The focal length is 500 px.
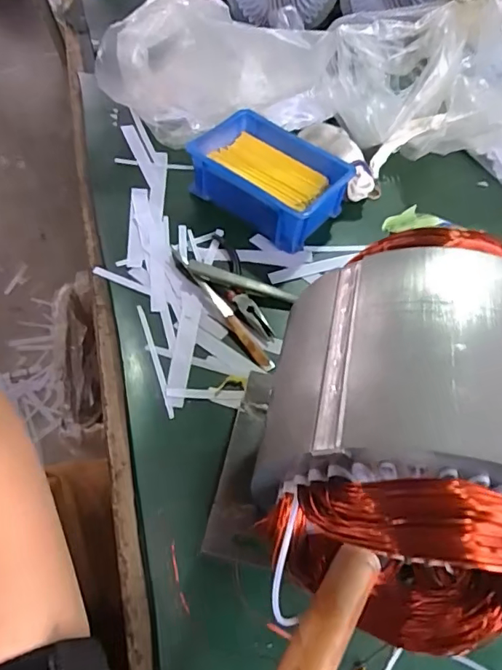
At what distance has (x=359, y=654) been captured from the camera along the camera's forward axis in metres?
0.313

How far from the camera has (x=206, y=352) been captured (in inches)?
16.52

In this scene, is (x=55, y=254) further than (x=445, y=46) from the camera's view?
Yes

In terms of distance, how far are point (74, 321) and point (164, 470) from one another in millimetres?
810

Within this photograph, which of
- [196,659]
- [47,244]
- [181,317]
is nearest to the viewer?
[196,659]

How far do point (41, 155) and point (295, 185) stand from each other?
1541mm

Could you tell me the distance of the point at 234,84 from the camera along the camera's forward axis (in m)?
0.535

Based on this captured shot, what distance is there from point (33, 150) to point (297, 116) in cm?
144.7

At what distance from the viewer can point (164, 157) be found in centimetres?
56.2

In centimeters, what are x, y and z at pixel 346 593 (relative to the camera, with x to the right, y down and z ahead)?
(4.6, 12.4, 24.0)

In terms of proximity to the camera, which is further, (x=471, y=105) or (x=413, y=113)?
(x=413, y=113)

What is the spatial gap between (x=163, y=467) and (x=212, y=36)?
0.406 metres

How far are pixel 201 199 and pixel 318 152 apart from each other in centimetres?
13.0

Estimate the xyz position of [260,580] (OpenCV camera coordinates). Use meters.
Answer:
(0.006, 0.159, 0.321)

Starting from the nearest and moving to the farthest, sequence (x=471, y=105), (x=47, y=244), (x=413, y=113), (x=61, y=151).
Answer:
1. (x=471, y=105)
2. (x=413, y=113)
3. (x=47, y=244)
4. (x=61, y=151)

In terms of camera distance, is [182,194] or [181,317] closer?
[181,317]

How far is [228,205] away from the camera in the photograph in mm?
507

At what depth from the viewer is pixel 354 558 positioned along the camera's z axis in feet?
0.815

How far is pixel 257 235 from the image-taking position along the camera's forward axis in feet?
1.647

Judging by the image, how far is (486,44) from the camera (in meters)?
0.529

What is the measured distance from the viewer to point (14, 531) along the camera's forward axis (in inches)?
8.61

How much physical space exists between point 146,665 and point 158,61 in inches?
20.67

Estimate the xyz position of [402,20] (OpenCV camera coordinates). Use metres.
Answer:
(0.175, -0.363, 0.573)
